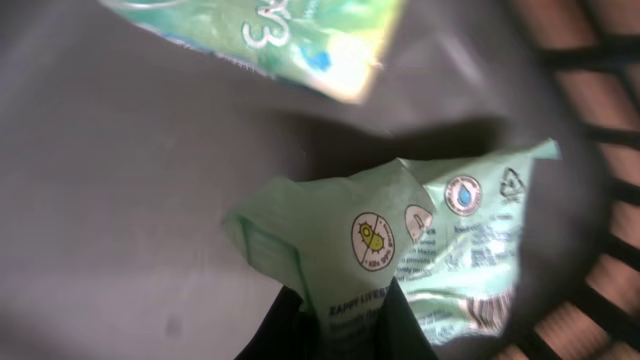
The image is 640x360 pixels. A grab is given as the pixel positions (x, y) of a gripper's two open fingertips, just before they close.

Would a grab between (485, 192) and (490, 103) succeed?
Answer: No

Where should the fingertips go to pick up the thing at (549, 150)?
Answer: [[528, 179], [536, 117]]

